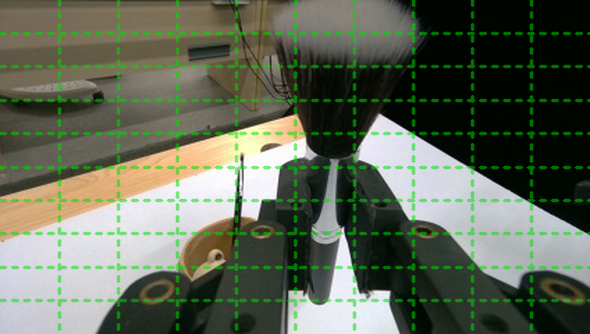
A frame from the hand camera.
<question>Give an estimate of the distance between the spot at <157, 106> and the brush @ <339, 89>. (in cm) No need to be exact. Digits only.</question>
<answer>185</answer>
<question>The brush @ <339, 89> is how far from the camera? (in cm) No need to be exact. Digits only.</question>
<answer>7</answer>
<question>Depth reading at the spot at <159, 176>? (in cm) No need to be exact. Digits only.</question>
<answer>42</answer>
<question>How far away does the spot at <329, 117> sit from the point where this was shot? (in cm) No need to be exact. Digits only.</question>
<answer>7</answer>
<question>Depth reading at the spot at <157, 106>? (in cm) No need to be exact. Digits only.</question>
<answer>171</answer>
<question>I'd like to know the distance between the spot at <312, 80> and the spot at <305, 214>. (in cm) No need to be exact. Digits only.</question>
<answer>3</answer>
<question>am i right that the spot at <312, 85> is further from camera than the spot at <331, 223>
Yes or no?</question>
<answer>No.</answer>
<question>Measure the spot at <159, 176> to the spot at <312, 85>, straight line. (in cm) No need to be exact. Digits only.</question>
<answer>41</answer>
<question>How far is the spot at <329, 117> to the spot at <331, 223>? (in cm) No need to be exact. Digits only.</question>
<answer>4</answer>
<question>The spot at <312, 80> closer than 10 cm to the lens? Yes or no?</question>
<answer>Yes.</answer>
